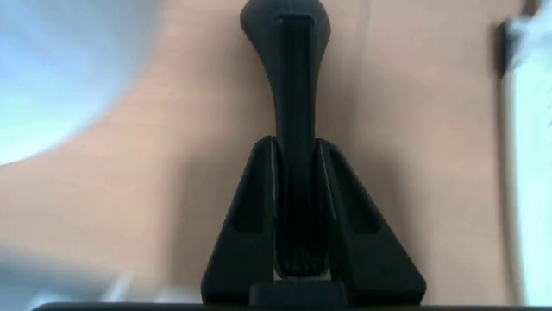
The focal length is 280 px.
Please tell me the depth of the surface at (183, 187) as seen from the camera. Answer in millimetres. 140 mm.
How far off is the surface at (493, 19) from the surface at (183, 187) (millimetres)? 207 mm.
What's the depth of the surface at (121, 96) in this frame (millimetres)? 157 mm.
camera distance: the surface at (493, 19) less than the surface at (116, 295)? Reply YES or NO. NO.
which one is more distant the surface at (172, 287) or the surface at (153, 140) The surface at (153, 140).
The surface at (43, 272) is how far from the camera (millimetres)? 131 mm.
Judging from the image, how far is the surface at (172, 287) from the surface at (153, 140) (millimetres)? 74 mm.
